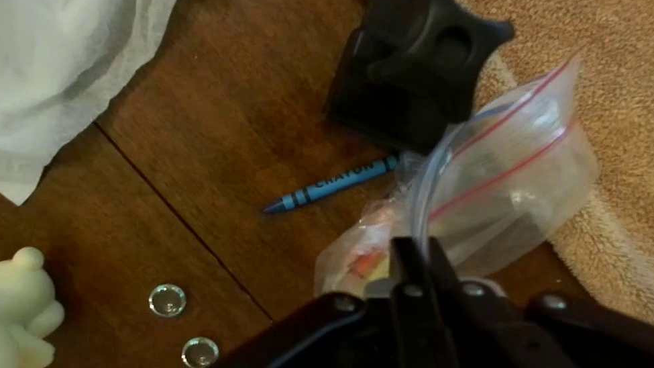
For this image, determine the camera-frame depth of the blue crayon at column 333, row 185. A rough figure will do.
26 centimetres
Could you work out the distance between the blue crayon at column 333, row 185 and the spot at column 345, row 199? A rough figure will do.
1 centimetre
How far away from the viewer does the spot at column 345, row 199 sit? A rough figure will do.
26 centimetres
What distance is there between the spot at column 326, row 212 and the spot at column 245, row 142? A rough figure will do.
6 centimetres
